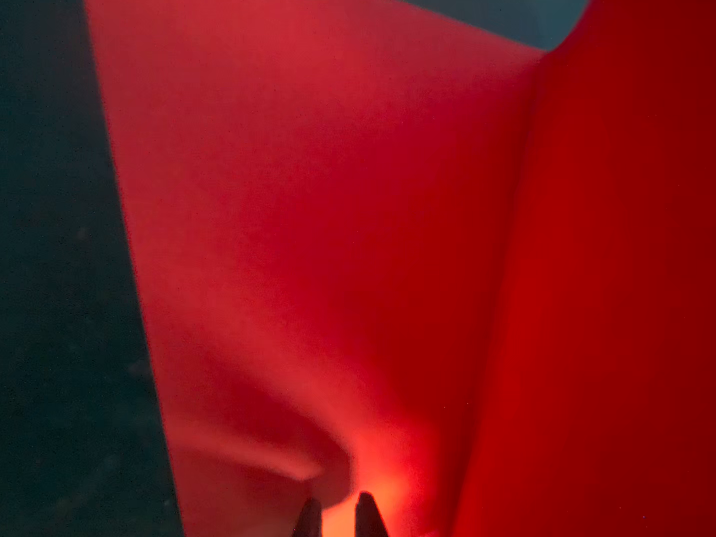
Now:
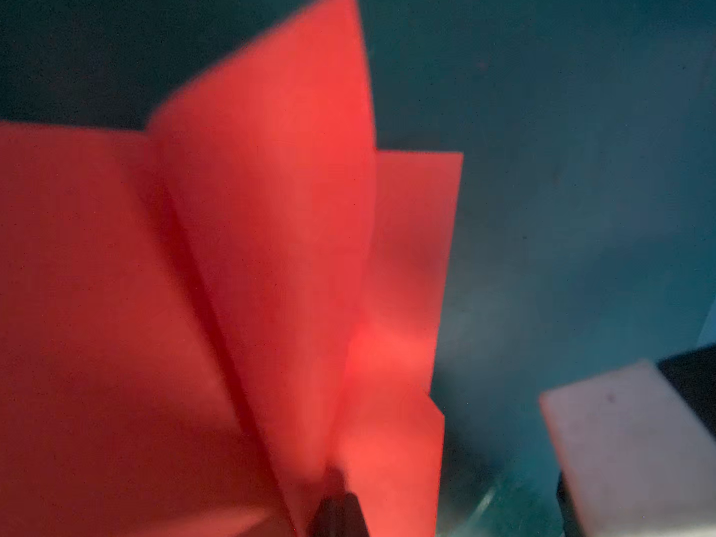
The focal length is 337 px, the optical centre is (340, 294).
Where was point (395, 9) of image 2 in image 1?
out of view
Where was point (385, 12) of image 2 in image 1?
out of view
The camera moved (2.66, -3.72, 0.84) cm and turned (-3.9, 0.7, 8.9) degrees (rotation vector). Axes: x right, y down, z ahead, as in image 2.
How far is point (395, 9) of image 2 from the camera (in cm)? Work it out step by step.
Same point in image 1: out of view, so can't triangulate
Depth by eye ≈ 6.3 cm
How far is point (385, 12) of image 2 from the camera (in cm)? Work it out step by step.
Same point in image 1: out of view, so can't triangulate
Depth by eye ≈ 6.3 cm
